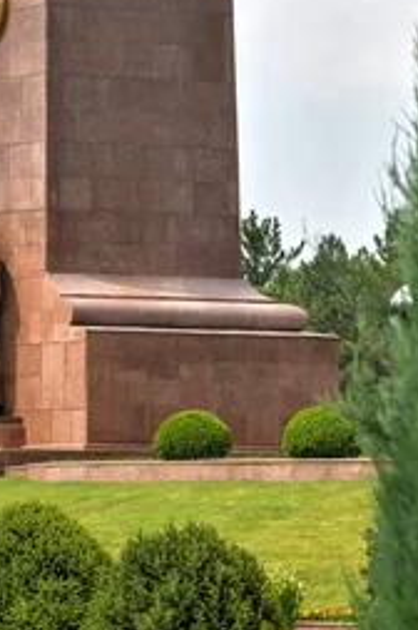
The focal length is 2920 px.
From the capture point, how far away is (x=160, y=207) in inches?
1767

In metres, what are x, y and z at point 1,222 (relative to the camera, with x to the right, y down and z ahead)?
(-3.19, -1.41, 44.70)

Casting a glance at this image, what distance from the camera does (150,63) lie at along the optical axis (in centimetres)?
4469

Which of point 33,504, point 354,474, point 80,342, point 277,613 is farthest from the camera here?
point 80,342

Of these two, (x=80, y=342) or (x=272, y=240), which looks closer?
(x=80, y=342)

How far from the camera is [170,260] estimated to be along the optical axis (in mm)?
45005

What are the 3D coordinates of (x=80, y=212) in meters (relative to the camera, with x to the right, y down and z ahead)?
(-1.94, -1.54, 44.18)

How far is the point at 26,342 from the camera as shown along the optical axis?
4389 centimetres

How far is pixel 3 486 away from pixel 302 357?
686 cm

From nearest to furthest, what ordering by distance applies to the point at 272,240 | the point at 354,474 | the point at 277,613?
the point at 277,613 < the point at 354,474 < the point at 272,240

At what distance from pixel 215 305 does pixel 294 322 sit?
1.35 meters

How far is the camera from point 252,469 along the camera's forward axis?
37245 millimetres

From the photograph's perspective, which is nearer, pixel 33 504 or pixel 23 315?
pixel 33 504

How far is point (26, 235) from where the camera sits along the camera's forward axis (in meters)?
44.3

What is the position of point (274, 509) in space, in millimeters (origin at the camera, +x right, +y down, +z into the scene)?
(779, 2298, 34730)

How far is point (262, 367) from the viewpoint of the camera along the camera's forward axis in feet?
145

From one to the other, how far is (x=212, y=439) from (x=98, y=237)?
538cm

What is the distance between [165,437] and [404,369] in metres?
34.2

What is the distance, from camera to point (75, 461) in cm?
4022

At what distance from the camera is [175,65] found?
44829mm

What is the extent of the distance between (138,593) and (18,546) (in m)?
4.23

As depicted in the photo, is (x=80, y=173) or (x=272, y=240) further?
(x=272, y=240)

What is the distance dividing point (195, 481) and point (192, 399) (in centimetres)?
598
